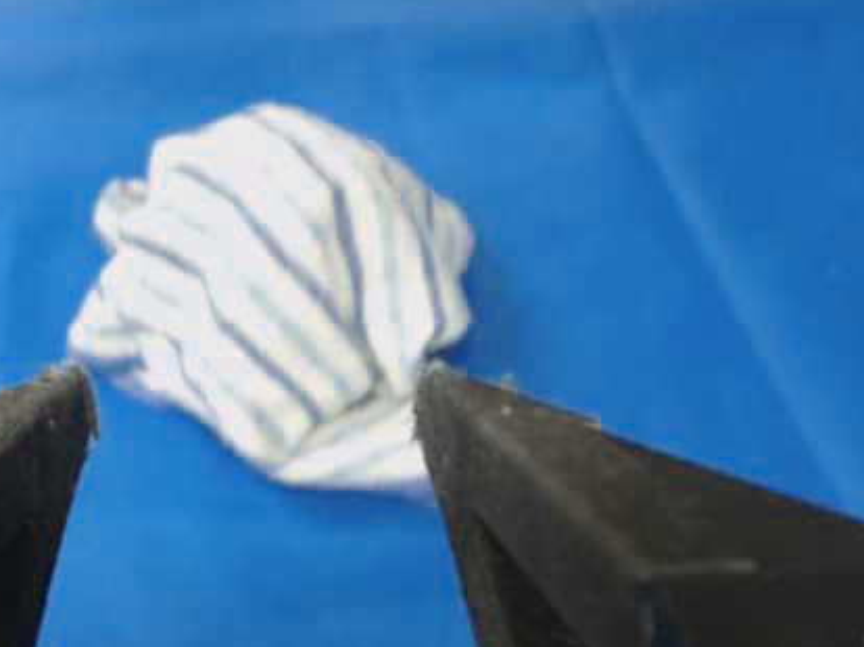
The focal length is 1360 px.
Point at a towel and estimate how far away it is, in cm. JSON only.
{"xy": [274, 297], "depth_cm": 39.8}
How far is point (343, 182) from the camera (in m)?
0.41
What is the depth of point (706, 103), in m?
0.57
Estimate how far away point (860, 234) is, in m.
0.50
